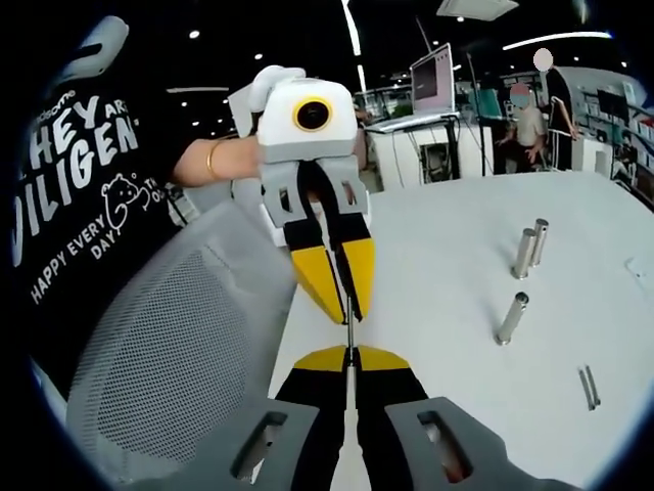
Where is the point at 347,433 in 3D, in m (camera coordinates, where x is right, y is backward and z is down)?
(0.006, -0.130, 0.149)

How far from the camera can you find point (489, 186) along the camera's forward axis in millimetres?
428

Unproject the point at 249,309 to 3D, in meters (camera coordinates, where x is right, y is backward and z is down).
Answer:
(-0.120, -0.262, 0.078)

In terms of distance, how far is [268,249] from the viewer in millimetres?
322

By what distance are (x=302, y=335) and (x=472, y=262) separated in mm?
237

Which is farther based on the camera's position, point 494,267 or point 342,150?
point 494,267

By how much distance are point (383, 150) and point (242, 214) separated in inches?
72.85

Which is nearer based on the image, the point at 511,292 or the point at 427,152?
the point at 511,292

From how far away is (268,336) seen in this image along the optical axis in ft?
0.862

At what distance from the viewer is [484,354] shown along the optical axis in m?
0.152

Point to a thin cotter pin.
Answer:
(349, 329)

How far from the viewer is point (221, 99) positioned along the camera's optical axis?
10.510ft

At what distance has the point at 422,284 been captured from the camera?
0.251 m

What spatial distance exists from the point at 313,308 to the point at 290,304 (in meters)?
0.057

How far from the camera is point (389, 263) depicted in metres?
0.301

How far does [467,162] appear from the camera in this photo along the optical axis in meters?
1.705

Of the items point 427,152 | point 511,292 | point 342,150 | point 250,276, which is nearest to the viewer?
point 342,150

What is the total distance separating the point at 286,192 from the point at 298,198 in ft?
0.038
